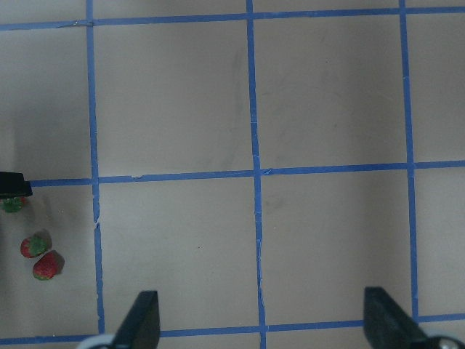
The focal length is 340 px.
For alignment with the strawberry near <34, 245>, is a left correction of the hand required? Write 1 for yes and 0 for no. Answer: 1
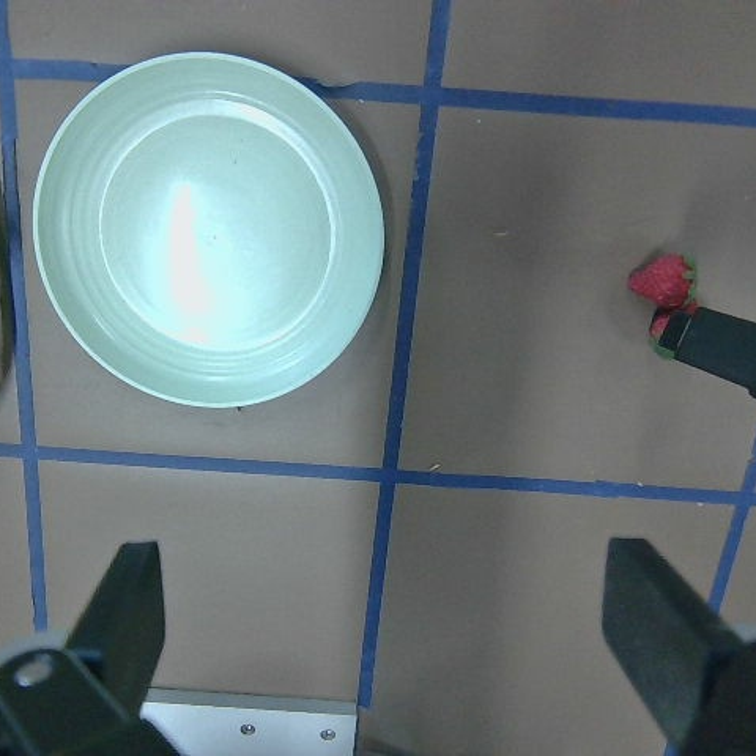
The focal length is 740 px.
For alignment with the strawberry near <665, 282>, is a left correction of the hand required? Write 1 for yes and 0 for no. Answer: 0
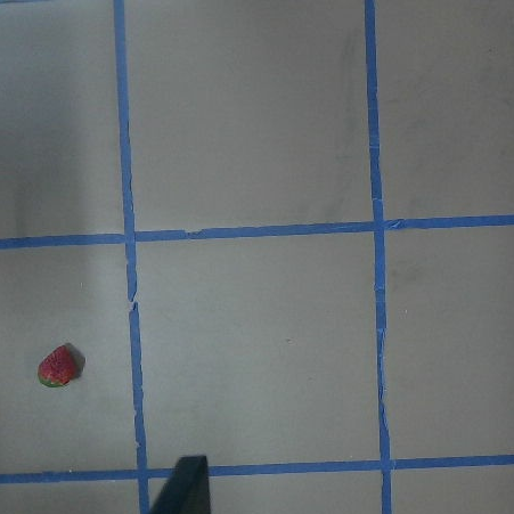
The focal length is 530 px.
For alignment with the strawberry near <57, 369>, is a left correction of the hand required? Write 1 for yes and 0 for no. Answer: 1
